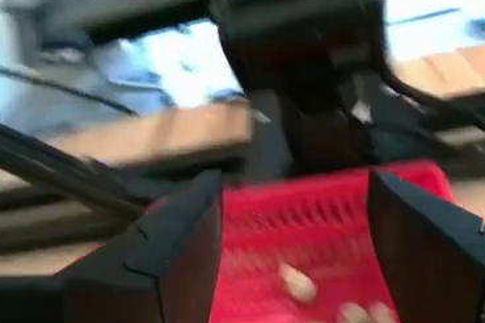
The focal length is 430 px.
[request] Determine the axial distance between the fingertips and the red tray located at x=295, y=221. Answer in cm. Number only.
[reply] 10.0
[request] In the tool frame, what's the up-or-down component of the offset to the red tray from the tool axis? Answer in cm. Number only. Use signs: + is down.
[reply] +8.0
